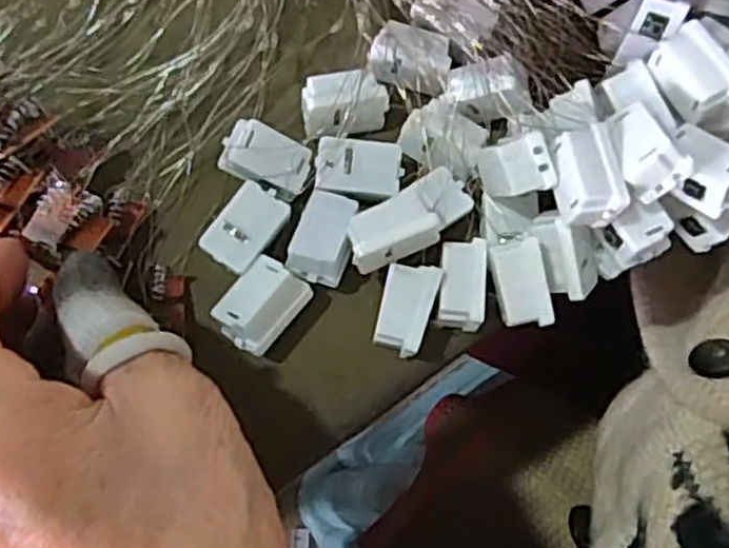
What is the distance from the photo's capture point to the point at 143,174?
246mm

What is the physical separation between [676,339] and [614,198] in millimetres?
106

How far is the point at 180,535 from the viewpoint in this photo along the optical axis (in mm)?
159

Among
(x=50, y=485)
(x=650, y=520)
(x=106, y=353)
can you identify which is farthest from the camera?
(x=650, y=520)

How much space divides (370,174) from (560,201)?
5.9 centimetres

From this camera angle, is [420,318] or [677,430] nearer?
[420,318]

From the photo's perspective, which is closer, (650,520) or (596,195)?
(596,195)

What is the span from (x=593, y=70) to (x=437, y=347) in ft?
0.338

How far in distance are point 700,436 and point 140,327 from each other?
190 millimetres

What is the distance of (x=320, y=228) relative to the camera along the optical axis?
234mm

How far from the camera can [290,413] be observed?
9.19 inches

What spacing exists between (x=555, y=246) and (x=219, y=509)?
4.93 inches

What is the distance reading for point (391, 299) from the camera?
22.9cm

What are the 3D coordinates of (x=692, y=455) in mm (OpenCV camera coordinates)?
(111, 61, 267)

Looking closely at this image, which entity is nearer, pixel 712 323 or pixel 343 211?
pixel 343 211

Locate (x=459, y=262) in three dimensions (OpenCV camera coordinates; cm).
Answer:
(2.8, -0.3, 23.5)

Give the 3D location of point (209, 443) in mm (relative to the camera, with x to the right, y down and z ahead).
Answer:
(-35, 38, 176)

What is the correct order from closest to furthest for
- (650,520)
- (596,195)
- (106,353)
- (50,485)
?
(50,485)
(106,353)
(596,195)
(650,520)

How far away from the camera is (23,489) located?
14.6 centimetres

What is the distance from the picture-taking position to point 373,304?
0.246m

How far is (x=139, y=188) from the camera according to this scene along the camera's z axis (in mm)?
245

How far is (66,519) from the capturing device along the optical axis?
14.9 cm
